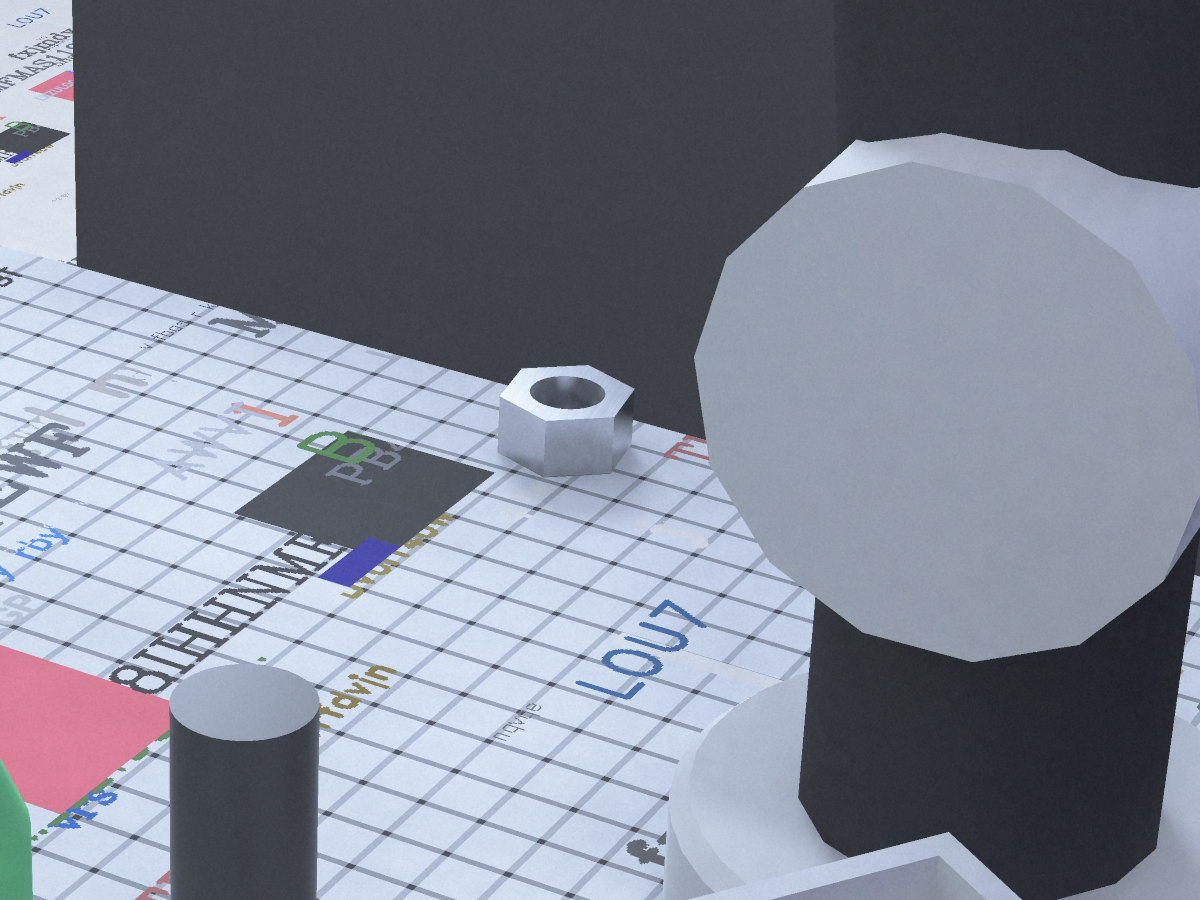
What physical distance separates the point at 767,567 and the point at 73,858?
0.706 ft

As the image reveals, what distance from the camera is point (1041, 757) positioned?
2.344 feet

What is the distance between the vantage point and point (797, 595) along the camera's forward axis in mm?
912

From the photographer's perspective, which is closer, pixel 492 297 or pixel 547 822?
pixel 547 822

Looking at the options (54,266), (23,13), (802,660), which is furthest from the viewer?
(23,13)

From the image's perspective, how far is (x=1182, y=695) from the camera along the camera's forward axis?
877mm

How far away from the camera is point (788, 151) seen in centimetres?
113.6

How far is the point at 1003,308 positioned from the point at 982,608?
0.202ft

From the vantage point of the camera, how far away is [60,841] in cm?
79.6

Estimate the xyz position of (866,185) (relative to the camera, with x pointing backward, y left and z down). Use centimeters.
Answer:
(-65.5, -4.8, -4.8)

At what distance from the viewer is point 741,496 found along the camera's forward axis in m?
0.69

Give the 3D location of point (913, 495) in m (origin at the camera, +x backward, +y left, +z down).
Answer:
(-0.677, -0.059, 0.009)

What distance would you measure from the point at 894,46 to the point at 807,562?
10.1 centimetres

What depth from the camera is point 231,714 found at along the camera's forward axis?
27.79 inches

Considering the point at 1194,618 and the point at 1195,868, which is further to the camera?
the point at 1194,618

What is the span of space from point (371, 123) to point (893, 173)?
573 mm

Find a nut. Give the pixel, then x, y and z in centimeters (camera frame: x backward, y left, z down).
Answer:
[565, 421], at (-95.6, 0.9, -0.8)

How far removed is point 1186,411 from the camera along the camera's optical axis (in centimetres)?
64.6
